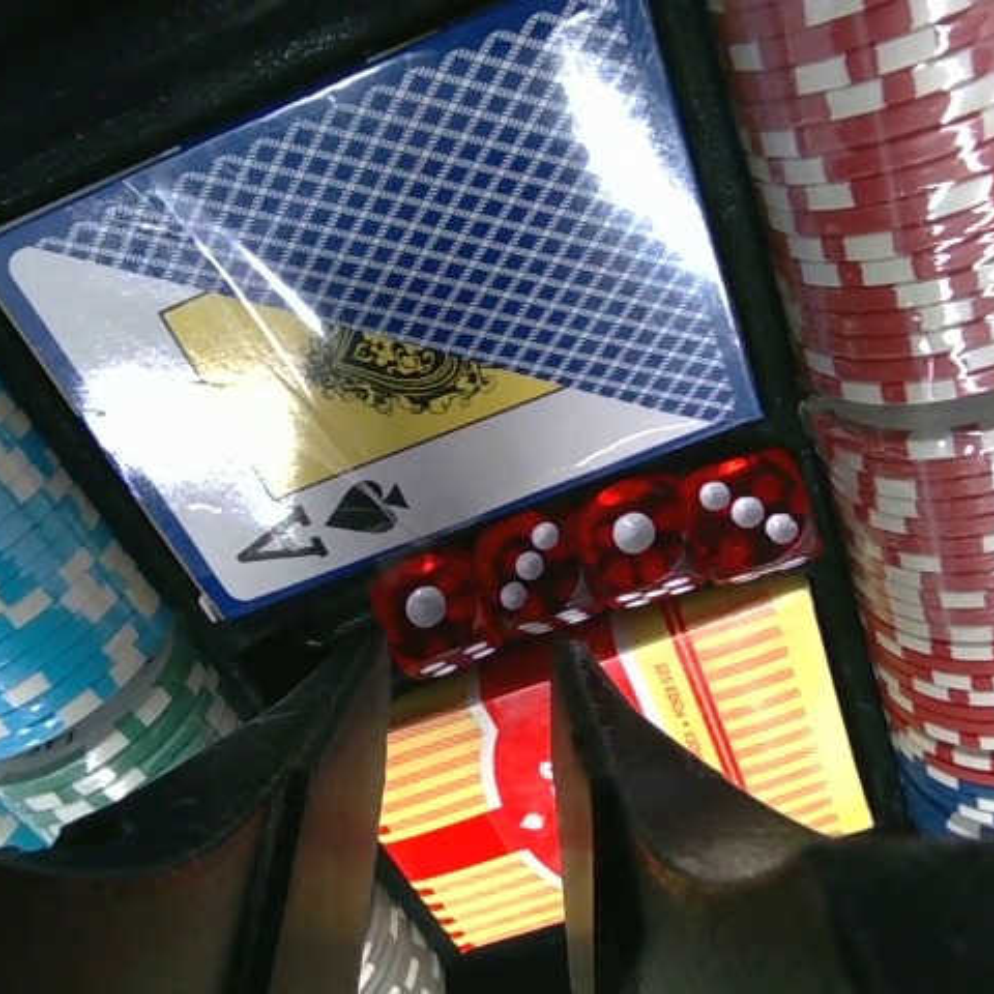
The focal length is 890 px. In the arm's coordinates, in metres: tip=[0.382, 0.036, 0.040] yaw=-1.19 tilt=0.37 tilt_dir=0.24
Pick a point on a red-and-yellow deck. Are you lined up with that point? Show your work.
Red-and-yellow deck: at (703, 715)
Going straight down, the gripper lands at: (469, 650)
Offset right in the image: about 0.042 m
Offset up in the image: about -0.017 m
Image right, in the arm's axes = (cos(yaw), sin(yaw)) = (cos(-1.19), sin(-1.19)) = (0.372, -0.928)
Image up, in the arm's axes = (-sin(yaw), cos(yaw)) = (0.928, 0.372)
Move = offset right * image right + offset up * image up = 0.042 * (0.372, -0.928) + (-0.017) * (0.928, 0.372) = (0.000, -0.045) m
Target = tip + move = (0.382, 0.036) + (0.000, -0.045) = (0.382, -0.009) m
Distance to move = sqrt(0.000^2 + (-0.045)^2) = 0.045 m
Lined up (within 0.02 m)? 0.045 >= 0.02, so no
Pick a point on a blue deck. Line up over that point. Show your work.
Blue deck: at (392, 311)
Going straight down, the gripper lands at: (469, 650)
Offset right in the image: about -0.009 m
Offset up in the image: about 0.058 m
Image right, in the arm's axes = (cos(yaw), sin(yaw)) = (cos(-1.19), sin(-1.19)) = (0.372, -0.928)
Image up, in the arm's axes = (-sin(yaw), cos(yaw)) = (0.928, 0.372)
Move = offset right * image right + offset up * image up = -0.009 * (0.372, -0.928) + 0.058 * (0.928, 0.372) = (0.050, 0.030) m
Target = tip + move = (0.382, 0.036) + (0.050, 0.030) = (0.432, 0.066) m
Distance to move = sqrt(0.050^2 + 0.030^2) = 0.058 m
Lined up before moving (within 0.02 m)? 0.058 >= 0.02, so no
